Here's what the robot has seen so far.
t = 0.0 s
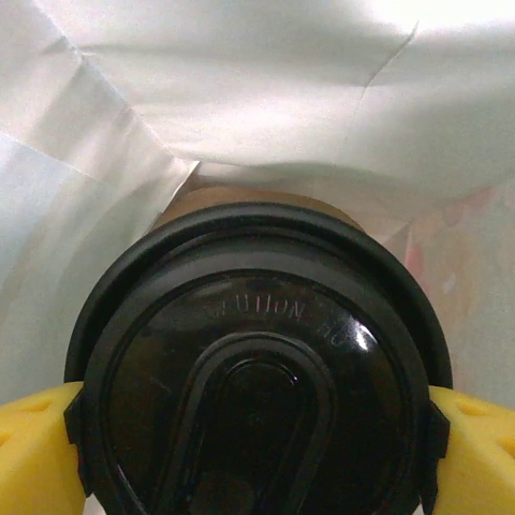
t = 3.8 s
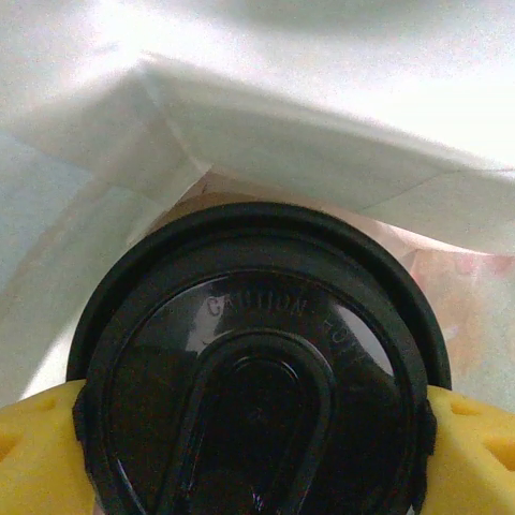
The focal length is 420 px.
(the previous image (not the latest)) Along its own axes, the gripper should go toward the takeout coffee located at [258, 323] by 0 centimeters right and 2 centimeters up.
